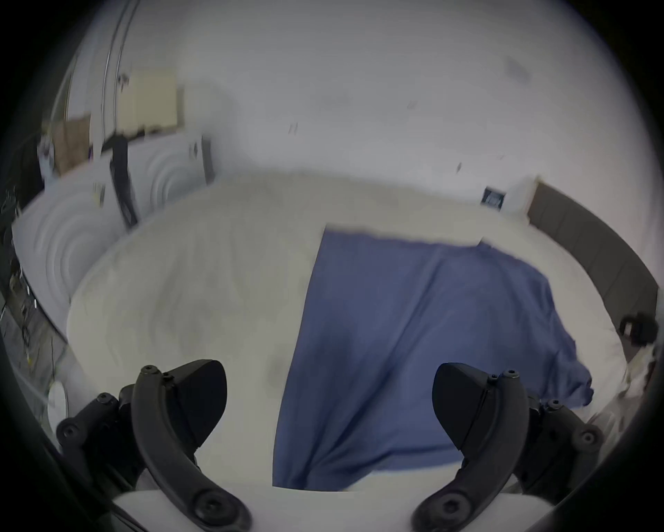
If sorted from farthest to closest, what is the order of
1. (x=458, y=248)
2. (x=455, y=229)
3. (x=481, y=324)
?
1. (x=455, y=229)
2. (x=458, y=248)
3. (x=481, y=324)

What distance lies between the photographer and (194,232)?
47.5 centimetres

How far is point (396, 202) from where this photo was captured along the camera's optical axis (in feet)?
2.47

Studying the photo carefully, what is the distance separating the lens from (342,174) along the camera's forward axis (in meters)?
1.07

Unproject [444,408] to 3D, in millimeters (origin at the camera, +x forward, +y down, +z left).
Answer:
(65, 64, -51)

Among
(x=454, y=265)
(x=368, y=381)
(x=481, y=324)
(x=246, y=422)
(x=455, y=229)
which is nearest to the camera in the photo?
(x=246, y=422)

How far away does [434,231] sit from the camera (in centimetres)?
56.6

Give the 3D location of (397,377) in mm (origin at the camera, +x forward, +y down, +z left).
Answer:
(227, 146, -86)

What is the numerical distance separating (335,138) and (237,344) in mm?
1092

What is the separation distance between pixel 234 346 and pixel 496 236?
2.994ft

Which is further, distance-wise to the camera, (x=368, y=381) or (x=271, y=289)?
(x=271, y=289)

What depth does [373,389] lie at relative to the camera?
0.21 metres

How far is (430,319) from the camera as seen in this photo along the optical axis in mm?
303

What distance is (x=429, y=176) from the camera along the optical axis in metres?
0.98

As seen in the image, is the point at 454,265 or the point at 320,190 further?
the point at 320,190

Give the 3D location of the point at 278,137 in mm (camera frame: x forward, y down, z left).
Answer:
(981, -767, 317)

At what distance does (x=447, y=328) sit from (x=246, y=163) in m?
1.36

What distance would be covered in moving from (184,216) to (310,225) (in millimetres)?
472

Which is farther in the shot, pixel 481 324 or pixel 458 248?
pixel 458 248

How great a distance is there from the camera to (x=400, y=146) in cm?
91.1

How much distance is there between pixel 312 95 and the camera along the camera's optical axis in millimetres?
808

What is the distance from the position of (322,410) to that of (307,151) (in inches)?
46.52

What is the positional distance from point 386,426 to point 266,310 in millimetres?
241
